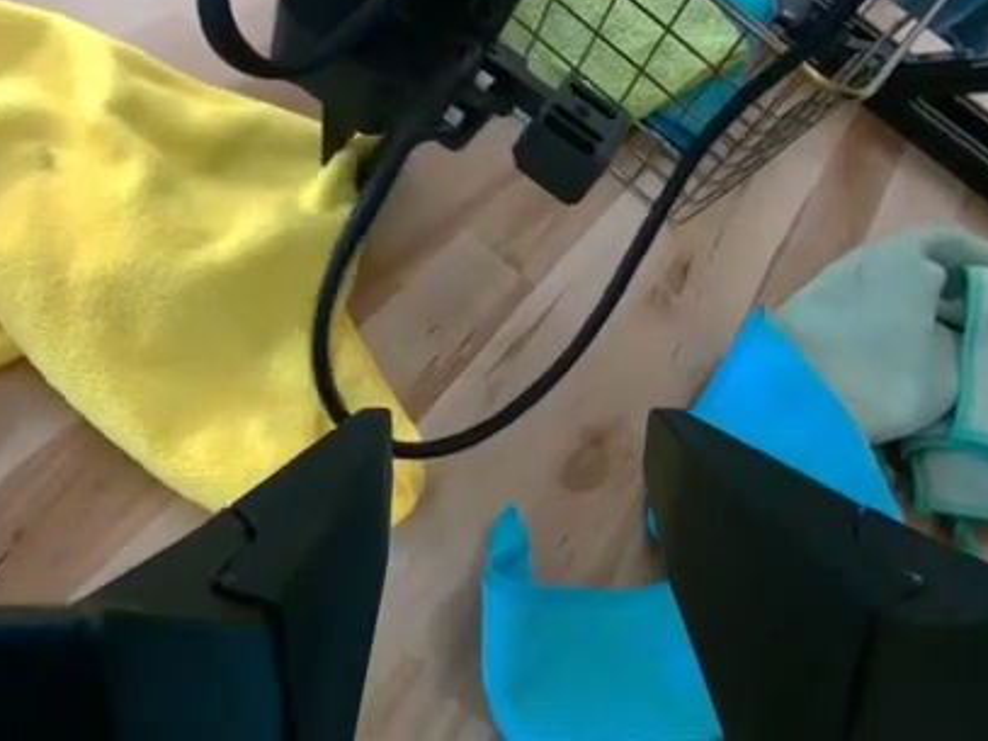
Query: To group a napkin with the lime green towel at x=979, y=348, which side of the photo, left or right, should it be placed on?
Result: Right.
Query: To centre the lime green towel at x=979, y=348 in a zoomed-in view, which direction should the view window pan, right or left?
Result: Right.
